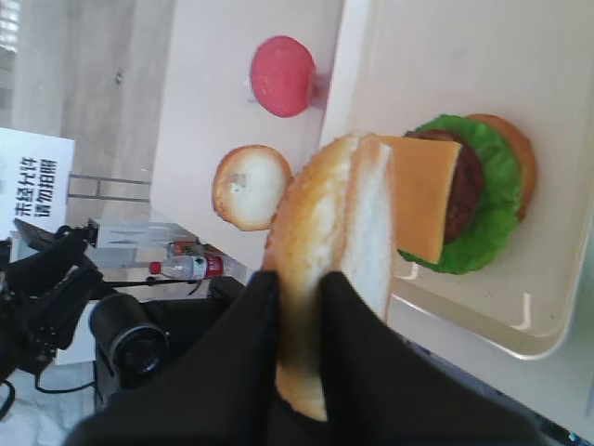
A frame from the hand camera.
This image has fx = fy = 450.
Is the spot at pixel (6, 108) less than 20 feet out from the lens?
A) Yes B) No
A) Yes
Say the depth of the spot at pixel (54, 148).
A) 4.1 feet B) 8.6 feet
B) 8.6 feet
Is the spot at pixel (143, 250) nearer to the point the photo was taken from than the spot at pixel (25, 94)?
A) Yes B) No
A) Yes
